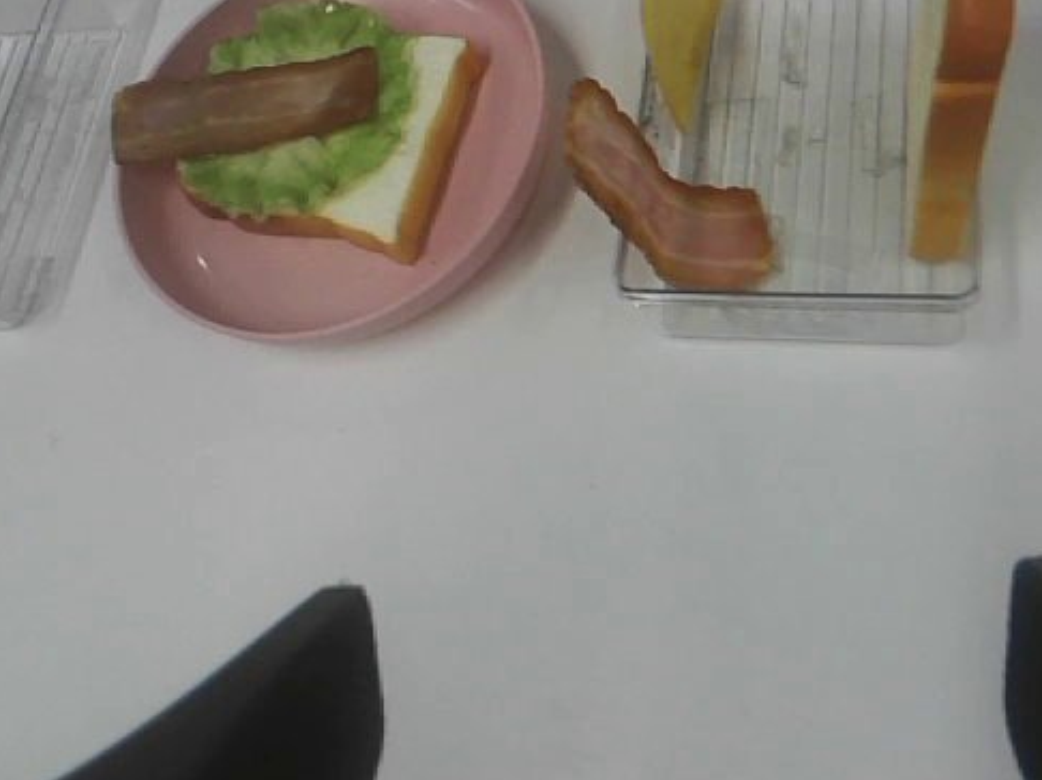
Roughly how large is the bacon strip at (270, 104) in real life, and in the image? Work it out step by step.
True size ≈ 12.5 cm
Edges: (112, 128), (377, 88)
Size in pixels = √((377 − 112)² + (128 − 88)²) = 268 px
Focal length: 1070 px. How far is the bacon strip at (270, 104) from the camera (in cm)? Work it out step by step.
Depth = focal length × true size ÷ size in pixels = 1070 × 12.5 ÷ 268 = 49.9 cm
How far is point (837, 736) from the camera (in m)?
0.370
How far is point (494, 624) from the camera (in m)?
0.409
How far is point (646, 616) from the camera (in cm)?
39.9
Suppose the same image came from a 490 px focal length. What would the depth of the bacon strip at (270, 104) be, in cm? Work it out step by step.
Depth = focal length × true size ÷ size in pixels = 490 × 12.5 ÷ 268 = 22.9 cm
